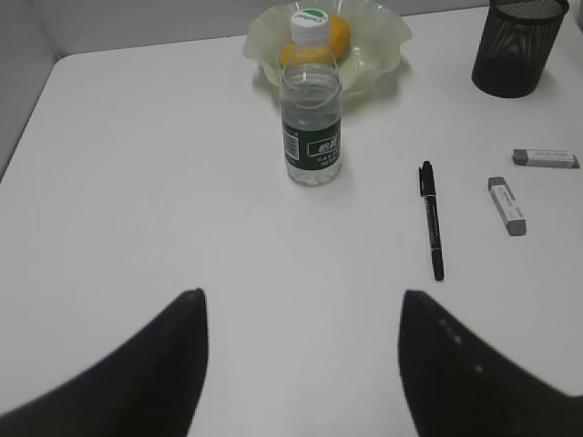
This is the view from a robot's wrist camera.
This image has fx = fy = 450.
Input: Reading the photo as a north-up map, which of the grey-and-white eraser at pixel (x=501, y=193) or the bottle at pixel (x=311, y=90) would you reach first when walking in from its southern edge?
[a] the bottle
[b] the grey-and-white eraser
Output: [b]
Input: Asked which side of the bottle at pixel (x=311, y=90) the grey-and-white eraser is on, which answer would be the truth, right or left?
[a] right
[b] left
Output: [a]
Input: If the image is cropped to the columns between its left edge and the bottle at pixel (x=311, y=90)'s center, is the grey-and-white eraser's center inside the crop?
[a] no
[b] yes
Output: [a]
